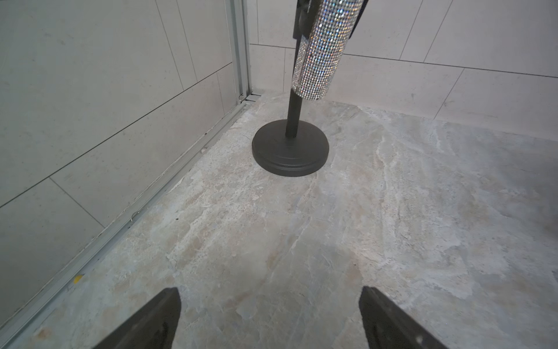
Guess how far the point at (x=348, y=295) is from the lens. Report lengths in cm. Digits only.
15.9
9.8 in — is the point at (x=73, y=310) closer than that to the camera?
Yes
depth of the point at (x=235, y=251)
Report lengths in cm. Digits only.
18.5
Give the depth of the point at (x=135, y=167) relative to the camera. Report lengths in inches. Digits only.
10.7
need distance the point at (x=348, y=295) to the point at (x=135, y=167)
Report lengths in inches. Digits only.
11.7
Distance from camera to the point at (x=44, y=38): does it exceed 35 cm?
No
